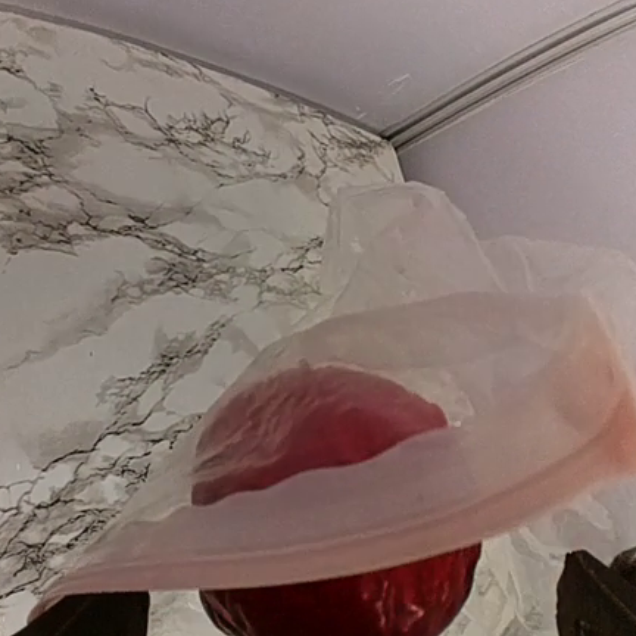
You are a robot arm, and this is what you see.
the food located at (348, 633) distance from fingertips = 1.0 centimetres
